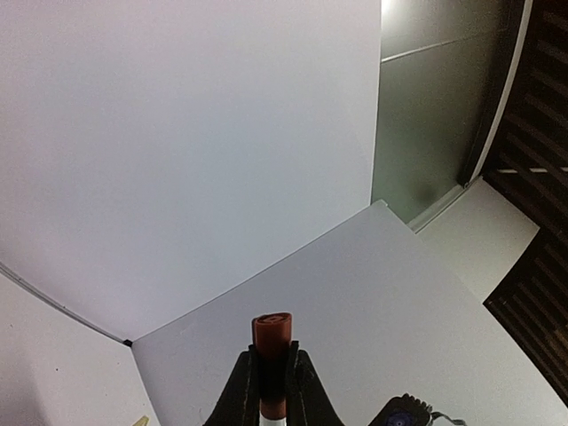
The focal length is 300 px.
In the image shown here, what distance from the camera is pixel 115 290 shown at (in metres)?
0.65

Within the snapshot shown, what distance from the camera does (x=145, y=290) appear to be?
708mm

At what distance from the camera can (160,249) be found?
0.65 m

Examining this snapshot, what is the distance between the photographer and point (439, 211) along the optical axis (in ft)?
5.27

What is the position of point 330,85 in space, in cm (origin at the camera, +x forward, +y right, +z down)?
(60.3, 11.6, -26.0)

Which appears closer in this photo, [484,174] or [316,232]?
[316,232]

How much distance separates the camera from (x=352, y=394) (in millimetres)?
673

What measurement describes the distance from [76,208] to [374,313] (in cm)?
78.5

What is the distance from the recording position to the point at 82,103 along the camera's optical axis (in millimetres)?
365

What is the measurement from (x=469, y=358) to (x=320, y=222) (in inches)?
24.40

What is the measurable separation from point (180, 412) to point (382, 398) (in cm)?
55.0

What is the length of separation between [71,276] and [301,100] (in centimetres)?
62.1

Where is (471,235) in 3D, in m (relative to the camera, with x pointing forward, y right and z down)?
(1.474, 1.114, 0.160)

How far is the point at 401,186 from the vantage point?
122.3 cm

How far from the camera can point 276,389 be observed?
87 mm

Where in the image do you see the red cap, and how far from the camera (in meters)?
(272,331), 0.087 meters

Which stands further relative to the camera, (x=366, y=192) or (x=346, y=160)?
(x=366, y=192)

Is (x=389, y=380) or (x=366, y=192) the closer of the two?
(x=389, y=380)
